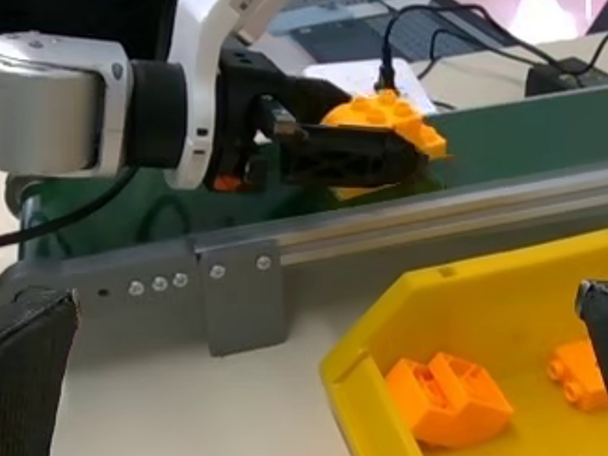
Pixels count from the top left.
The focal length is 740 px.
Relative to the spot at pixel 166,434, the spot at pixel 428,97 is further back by 265 mm.
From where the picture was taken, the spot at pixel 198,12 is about 301 mm away.
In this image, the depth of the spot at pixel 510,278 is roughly 325 mm.
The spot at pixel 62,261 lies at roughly 338 mm from the camera.
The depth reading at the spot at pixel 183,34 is 312 mm.
